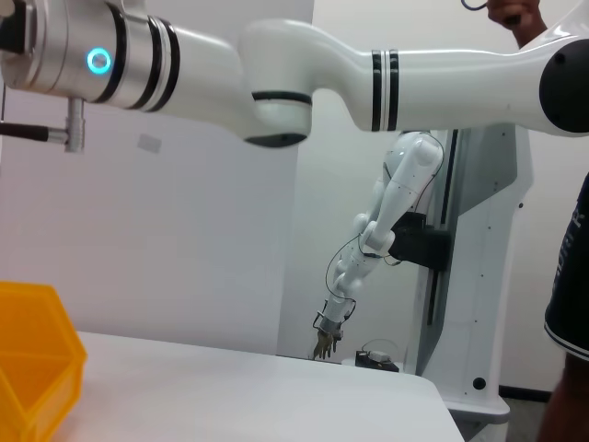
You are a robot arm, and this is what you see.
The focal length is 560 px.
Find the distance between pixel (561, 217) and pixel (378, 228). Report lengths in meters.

My estimate is 1.271 m.

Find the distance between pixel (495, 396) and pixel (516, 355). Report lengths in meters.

My estimate is 0.869 m.

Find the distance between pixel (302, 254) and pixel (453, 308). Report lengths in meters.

My estimate is 0.845 m.

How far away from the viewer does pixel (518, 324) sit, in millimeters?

That's 2690 mm.

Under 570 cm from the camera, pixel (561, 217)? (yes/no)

yes

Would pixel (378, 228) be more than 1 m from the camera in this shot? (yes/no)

yes

